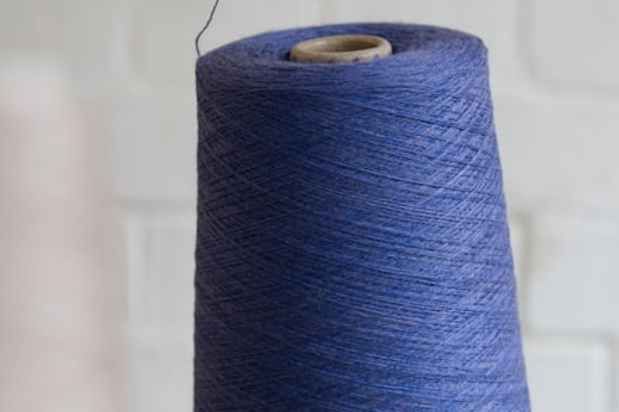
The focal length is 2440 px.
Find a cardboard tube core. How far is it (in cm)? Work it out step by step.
Pixel: (342, 48)
Edge pixels: (287, 52), (392, 46)
Size in the image = sqrt((392 - 287)^2 + (52 - 46)^2) = 105 px
Actual size: about 4.1 cm
Distance = focal length * actual size / size in the image = 2440 * 4.1 / 105 = 95.3 cm
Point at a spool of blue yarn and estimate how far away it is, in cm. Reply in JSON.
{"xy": [355, 292], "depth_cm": 91.6}
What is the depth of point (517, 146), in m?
1.405
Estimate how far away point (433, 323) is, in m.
0.929
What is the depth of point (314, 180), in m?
0.909
